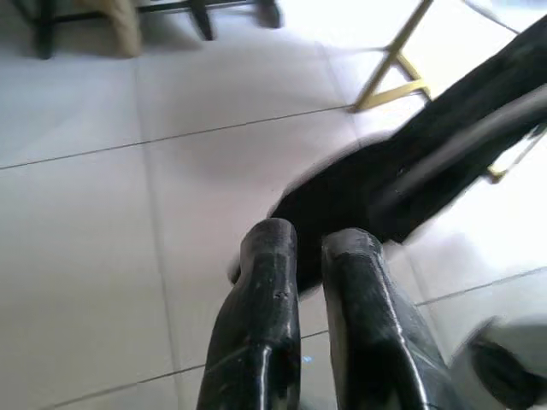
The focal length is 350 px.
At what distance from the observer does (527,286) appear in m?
0.848

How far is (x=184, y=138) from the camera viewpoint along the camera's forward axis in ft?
2.928

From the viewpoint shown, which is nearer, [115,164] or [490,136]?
[490,136]

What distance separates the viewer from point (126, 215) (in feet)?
2.695

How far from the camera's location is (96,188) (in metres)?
0.837

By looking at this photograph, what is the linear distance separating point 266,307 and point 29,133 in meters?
1.037

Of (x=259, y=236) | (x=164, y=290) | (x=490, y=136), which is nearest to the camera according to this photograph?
(x=259, y=236)

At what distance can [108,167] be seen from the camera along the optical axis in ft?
2.800

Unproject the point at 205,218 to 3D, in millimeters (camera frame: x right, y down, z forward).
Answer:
(-169, 19, 832)

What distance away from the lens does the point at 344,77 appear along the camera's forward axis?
101.5 centimetres

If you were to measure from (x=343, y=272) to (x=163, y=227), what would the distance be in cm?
79.7

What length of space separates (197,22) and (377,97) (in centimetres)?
56.9

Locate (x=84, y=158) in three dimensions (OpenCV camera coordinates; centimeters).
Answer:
(-48.0, -13.2, 85.6)

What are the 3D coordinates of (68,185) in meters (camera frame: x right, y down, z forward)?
(-0.505, -0.062, 0.834)

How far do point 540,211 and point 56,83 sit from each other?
1360 mm

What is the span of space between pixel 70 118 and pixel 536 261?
1.259 m

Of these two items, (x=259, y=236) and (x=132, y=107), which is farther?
(x=132, y=107)

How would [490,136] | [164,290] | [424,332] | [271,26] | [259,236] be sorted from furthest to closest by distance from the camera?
1. [271,26]
2. [164,290]
3. [490,136]
4. [259,236]
5. [424,332]

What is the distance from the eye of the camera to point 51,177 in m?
0.838

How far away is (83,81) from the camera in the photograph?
923 mm

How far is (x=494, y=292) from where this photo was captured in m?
0.836

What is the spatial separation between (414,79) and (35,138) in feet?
3.527
